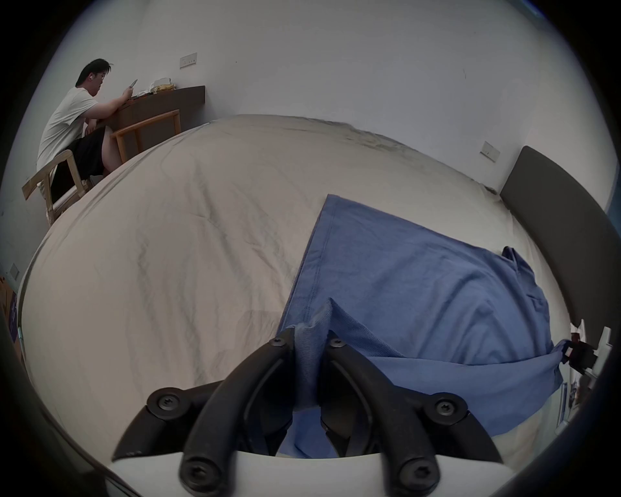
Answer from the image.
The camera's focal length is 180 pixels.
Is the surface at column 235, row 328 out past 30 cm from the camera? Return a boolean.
false
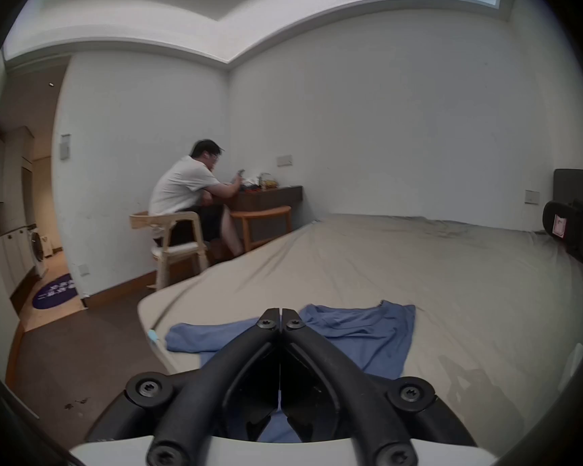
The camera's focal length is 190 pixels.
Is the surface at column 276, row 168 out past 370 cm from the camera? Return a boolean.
false
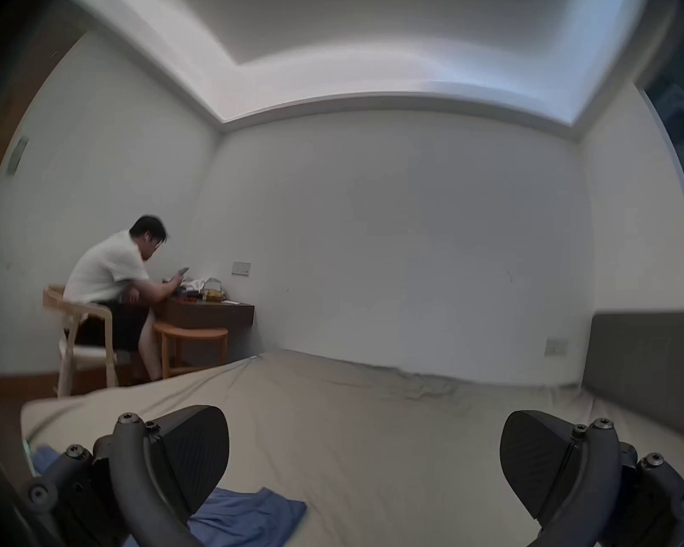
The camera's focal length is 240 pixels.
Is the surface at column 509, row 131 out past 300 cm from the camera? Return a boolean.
false
